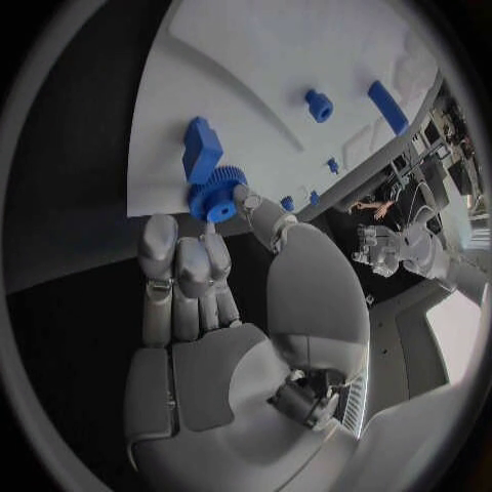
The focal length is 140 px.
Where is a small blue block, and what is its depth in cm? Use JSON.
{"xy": [204, 151], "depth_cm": 5.8}
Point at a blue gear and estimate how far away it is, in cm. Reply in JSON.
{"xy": [212, 200], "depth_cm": 11.7}
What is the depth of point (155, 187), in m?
0.092
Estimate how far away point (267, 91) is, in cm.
6.4
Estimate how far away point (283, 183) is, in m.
0.188
